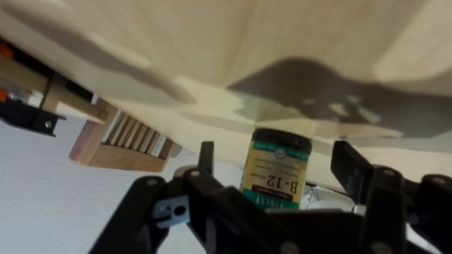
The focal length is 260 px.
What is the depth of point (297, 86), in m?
0.111
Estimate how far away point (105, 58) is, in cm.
14.1
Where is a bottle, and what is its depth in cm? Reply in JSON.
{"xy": [274, 171], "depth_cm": 18.7}
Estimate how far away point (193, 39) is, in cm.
9.3
